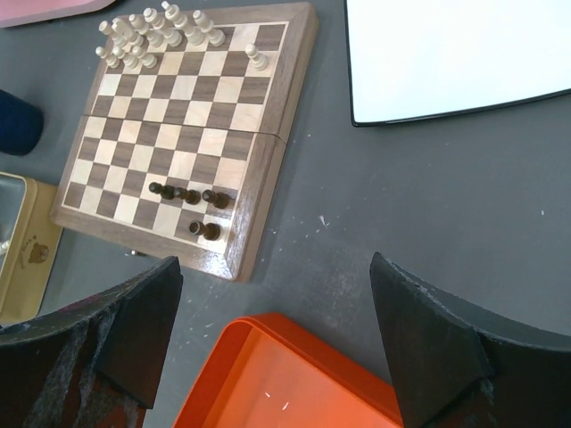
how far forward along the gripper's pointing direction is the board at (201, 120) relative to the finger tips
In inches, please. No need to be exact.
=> about 9 in
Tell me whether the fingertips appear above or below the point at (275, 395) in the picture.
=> above
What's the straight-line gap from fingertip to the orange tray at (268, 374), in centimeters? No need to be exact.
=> about 21 cm
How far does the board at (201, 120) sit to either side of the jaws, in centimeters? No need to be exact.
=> 8 cm left
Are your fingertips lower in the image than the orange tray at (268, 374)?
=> no
